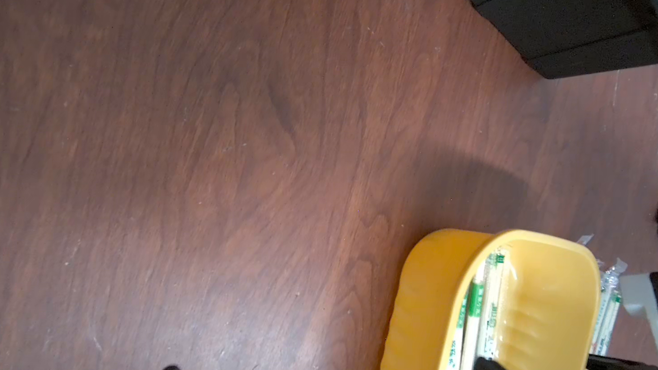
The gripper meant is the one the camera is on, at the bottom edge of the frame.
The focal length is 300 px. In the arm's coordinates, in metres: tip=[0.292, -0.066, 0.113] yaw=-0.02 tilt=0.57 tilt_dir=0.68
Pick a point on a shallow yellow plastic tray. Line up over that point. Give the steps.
Shallow yellow plastic tray: at (551, 295)
Spot straight below the gripper: (262, 267)
Error right in the picture ≈ 0.252 m
Error up in the picture ≈ -0.053 m
Picture right, in the arm's axes = (cos(yaw), sin(yaw)) = (cos(-0.02), sin(-0.02)) = (1.000, -0.020)
Picture up, in the arm's axes = (-sin(yaw), cos(yaw)) = (0.020, 1.000)
Move = error right * picture right + error up * picture up = 0.252 * (1.000, -0.020) + (-0.053) * (0.020, 1.000) = (0.251, -0.058) m
Target = tip + move = (0.292, -0.066) + (0.251, -0.058) = (0.543, -0.124) m
Length of the move = sqrt(0.251^2 + (-0.058)^2) = 0.258 m
Lined up already (within 0.02 m)? 0.258 >= 0.02, so no
